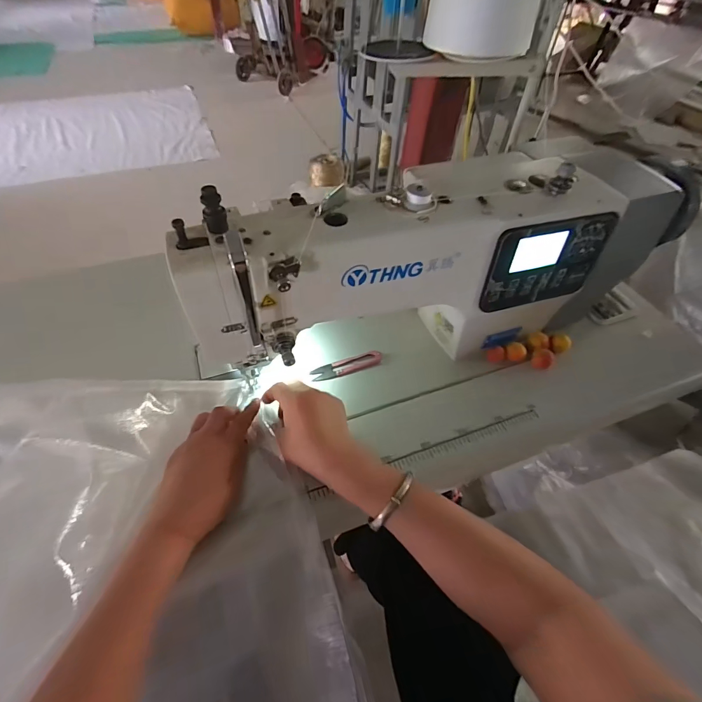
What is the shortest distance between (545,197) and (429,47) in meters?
0.370

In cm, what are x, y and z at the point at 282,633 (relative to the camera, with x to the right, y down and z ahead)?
(-6.5, 26.3, 36.2)

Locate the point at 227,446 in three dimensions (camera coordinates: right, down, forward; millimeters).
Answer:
(-131, 100, 402)

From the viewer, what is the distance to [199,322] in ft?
1.092

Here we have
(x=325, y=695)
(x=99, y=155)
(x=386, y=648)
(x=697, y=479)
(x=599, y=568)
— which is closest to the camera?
(x=325, y=695)

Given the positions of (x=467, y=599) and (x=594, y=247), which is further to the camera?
(x=594, y=247)

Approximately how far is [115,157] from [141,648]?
263.0cm

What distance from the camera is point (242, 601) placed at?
371 millimetres

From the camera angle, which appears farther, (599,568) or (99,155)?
(99,155)

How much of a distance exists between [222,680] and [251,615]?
0.050 meters

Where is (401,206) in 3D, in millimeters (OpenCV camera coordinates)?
(48, -140, 366)

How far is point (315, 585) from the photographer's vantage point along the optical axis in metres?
0.377

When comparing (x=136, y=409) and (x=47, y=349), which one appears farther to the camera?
(x=47, y=349)

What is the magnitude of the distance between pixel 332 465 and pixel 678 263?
4.904 ft

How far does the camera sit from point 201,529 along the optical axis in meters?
0.355

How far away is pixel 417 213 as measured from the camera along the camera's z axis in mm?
361

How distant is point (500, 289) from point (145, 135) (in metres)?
2.688

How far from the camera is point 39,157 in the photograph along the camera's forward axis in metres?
2.058

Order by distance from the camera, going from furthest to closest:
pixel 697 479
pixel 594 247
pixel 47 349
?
pixel 47 349, pixel 697 479, pixel 594 247

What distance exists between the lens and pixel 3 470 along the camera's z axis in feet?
0.976

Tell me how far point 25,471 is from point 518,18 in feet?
2.630

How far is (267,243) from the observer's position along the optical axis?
323mm

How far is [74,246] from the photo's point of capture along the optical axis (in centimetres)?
133.6
